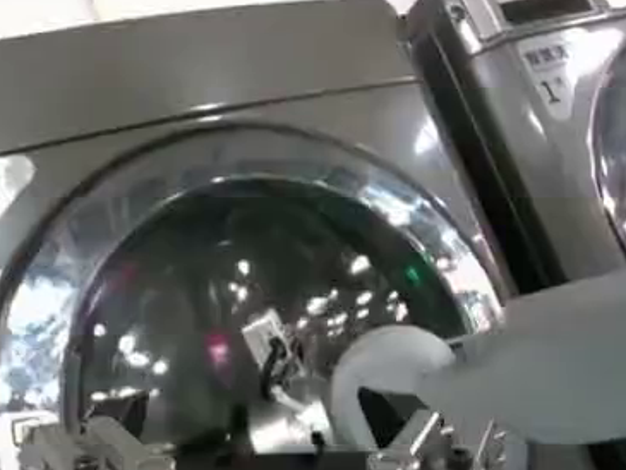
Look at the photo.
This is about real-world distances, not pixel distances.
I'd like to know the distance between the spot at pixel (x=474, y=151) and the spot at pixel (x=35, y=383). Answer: 24.7 inches
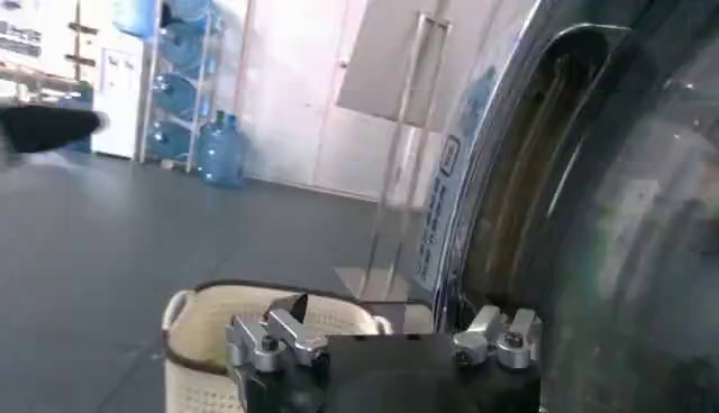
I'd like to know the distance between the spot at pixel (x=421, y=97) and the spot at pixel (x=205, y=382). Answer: 46.0 inches
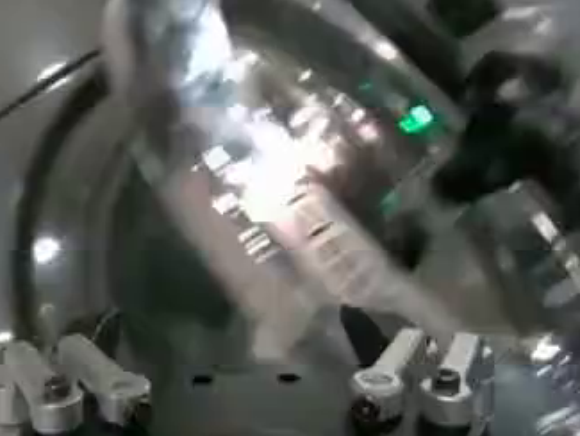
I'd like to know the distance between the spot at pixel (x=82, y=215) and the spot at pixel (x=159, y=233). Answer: 3.0 inches
